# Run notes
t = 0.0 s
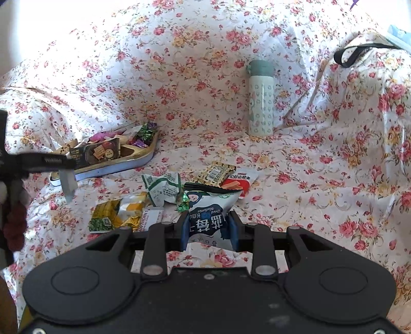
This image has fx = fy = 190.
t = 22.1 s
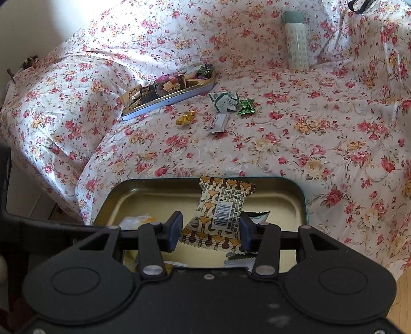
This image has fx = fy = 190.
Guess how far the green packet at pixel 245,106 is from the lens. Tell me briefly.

13.9 in or so.

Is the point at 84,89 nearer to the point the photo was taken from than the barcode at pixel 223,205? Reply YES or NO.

NO

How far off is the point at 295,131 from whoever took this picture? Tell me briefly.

About 11.2 in.

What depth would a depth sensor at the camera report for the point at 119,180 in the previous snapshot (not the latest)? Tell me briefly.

Maybe 13.9 in.

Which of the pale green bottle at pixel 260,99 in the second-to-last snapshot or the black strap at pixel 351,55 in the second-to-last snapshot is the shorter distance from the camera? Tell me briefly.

the black strap

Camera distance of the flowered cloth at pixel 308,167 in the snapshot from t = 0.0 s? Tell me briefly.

12.4 in or so.

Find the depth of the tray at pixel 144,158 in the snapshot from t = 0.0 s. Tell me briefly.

Approximately 14.7 in.

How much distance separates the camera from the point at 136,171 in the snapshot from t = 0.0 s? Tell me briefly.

Maybe 14.2 in.

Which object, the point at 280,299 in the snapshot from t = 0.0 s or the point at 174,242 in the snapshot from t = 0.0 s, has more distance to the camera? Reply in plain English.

The point at 174,242 in the snapshot from t = 0.0 s, I'd say.

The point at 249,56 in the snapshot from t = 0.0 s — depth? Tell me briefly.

15.7 in.

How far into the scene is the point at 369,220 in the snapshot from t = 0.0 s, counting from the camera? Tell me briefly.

Looks like 7.3 in.

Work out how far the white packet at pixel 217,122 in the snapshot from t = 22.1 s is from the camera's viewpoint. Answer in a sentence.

The white packet at pixel 217,122 in the snapshot from t = 22.1 s sits about 13.6 in away.

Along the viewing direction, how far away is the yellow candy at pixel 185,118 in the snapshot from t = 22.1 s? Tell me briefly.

It's about 15.7 in away.

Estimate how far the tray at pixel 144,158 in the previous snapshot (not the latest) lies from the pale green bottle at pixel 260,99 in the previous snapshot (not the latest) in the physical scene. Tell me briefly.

Around 11.3 in, point to point.

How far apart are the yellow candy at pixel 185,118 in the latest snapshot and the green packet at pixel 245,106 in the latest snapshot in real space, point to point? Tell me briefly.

roughly 5.1 in

